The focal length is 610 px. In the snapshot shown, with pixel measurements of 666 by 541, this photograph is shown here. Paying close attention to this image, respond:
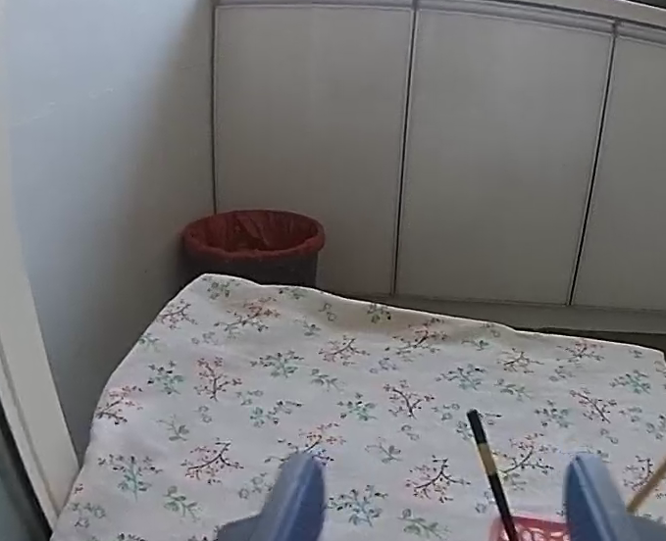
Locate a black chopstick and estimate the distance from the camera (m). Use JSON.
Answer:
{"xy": [501, 503], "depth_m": 0.332}

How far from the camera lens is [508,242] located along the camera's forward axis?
4.075 ft

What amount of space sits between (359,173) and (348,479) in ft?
2.656

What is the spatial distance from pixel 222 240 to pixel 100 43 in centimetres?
53.3

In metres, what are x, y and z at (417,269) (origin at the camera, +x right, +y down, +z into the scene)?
(0.180, -0.004, 1.289)

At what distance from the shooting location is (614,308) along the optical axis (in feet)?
4.231

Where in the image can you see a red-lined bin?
(254,246)

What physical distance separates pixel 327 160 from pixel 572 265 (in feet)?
1.888

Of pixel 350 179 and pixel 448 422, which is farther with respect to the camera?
pixel 350 179

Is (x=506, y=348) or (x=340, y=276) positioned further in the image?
(x=340, y=276)

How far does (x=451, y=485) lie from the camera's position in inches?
19.26

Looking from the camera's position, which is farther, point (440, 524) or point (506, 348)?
point (506, 348)

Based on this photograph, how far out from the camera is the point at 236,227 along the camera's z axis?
1.191 metres

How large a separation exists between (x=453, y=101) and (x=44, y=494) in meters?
0.990

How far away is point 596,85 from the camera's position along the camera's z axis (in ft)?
3.557

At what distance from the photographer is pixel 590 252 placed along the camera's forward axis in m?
1.233

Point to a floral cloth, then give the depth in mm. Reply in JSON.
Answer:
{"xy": [313, 408], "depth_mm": 586}

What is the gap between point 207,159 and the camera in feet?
3.961

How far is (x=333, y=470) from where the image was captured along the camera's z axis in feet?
1.665

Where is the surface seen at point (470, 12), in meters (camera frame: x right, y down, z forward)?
(0.244, -0.499, 1.062)
